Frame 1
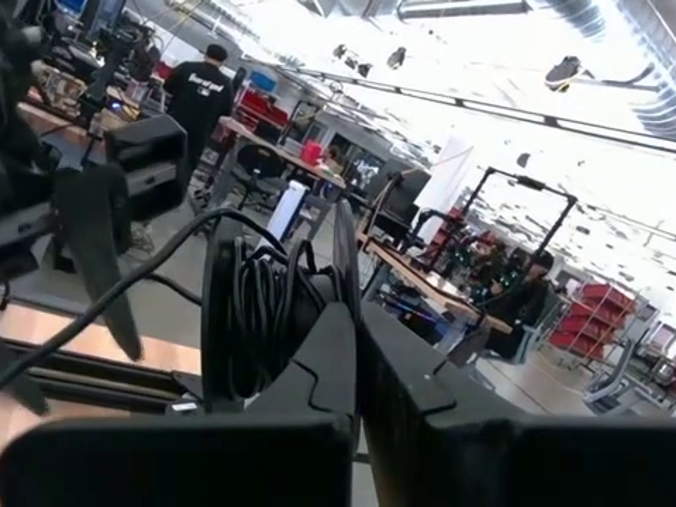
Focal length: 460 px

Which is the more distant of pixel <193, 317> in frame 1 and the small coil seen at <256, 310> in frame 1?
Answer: pixel <193, 317> in frame 1
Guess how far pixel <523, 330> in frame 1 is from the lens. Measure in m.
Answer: 3.41
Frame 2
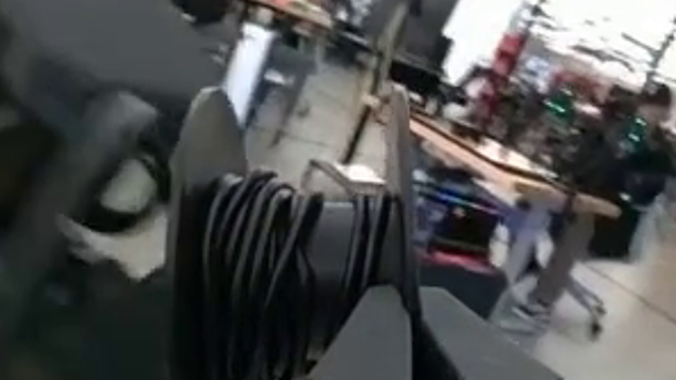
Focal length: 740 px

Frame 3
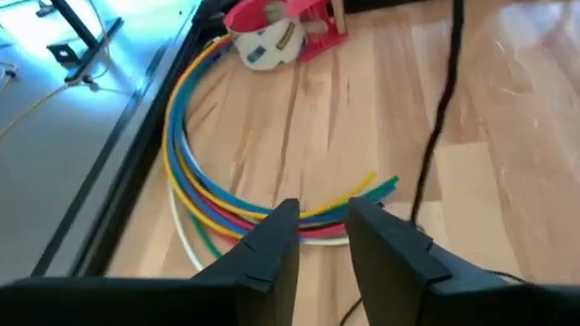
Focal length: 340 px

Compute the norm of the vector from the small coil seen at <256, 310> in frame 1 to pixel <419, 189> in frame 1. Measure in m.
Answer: 3.85
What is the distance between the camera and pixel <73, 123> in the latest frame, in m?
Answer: 2.00
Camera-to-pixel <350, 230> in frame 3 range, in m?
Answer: 0.09
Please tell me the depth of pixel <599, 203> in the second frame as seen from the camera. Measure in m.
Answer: 3.38
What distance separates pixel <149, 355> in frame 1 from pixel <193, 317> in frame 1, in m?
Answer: 2.16
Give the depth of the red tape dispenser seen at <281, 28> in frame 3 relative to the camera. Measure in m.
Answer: 0.37
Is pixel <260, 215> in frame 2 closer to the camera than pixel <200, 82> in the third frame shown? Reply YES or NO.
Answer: YES
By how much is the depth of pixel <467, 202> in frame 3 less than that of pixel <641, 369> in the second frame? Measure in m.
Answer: 3.43
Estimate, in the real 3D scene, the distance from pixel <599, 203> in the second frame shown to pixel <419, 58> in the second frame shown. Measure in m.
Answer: 1.23
